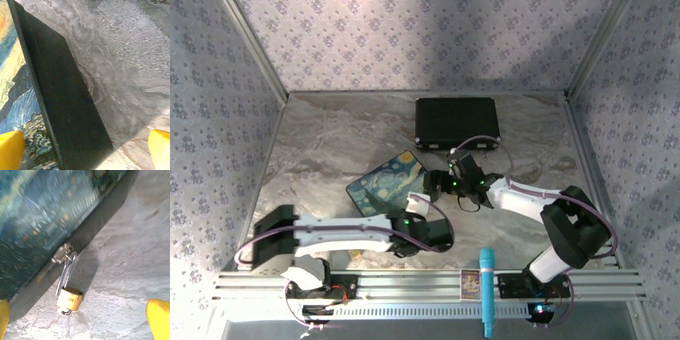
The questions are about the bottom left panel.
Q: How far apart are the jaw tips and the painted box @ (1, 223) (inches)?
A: 4.1 inches
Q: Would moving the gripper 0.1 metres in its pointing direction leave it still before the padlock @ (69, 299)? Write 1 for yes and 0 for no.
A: 0
